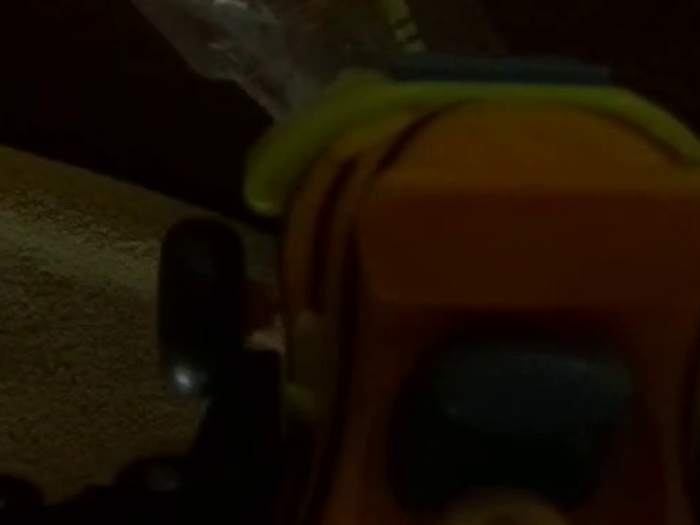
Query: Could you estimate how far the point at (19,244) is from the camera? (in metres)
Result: 0.420 metres
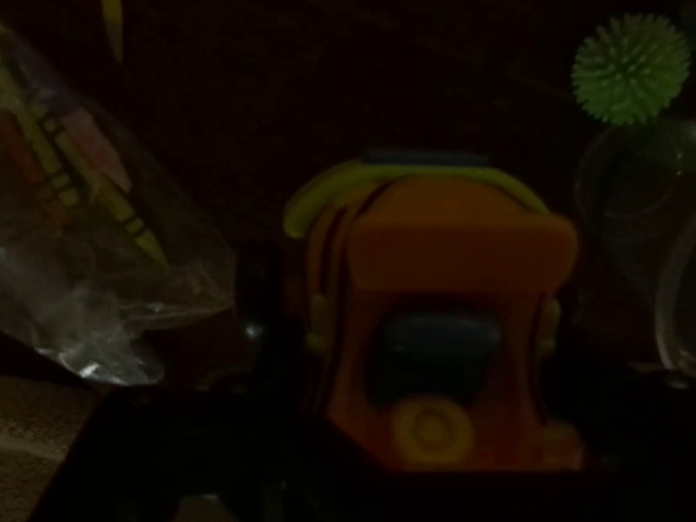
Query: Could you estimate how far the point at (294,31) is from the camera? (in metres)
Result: 0.229 metres
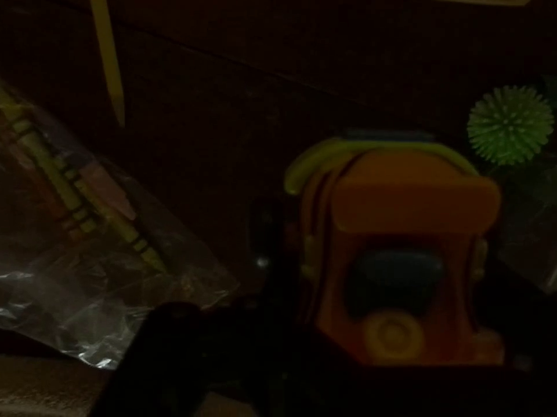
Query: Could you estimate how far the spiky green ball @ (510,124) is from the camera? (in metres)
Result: 0.201 metres
